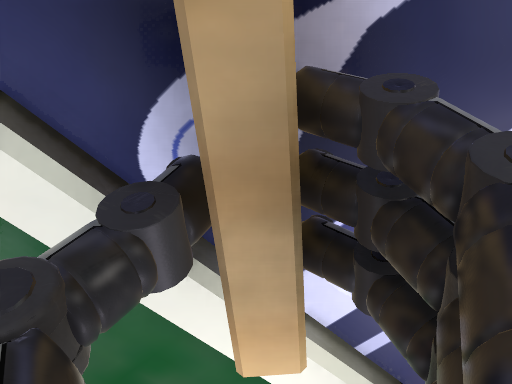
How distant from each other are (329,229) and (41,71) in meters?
0.105

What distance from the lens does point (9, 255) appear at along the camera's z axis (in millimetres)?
206

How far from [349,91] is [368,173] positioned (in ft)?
0.073

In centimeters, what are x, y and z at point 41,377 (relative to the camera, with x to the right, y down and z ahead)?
(-3.3, 2.9, 7.6)

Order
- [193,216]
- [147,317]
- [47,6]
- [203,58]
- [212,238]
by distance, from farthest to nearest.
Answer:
[147,317] > [212,238] > [47,6] > [193,216] > [203,58]

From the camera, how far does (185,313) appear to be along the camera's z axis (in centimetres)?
20.3

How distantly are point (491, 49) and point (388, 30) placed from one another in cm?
3.4

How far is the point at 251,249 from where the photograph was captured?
11.1 centimetres

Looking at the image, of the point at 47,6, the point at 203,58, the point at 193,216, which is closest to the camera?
the point at 203,58

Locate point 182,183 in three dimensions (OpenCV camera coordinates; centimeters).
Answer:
(-1.8, -0.2, 12.0)

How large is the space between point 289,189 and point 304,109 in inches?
0.84

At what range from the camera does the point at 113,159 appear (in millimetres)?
179

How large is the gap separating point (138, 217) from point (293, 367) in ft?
0.206

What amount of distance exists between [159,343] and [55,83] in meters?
0.135

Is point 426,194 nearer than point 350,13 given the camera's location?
Yes

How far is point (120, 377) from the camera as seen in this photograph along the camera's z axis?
0.833 ft

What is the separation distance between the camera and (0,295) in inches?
3.50

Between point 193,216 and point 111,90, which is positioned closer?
point 193,216

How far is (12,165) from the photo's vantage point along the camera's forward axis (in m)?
0.162

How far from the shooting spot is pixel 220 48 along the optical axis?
8.5 centimetres

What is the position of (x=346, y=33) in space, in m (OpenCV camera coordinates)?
(0.028, -0.049, 0.153)

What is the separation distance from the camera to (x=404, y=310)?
11.4 cm

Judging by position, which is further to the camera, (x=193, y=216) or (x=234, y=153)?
(x=193, y=216)
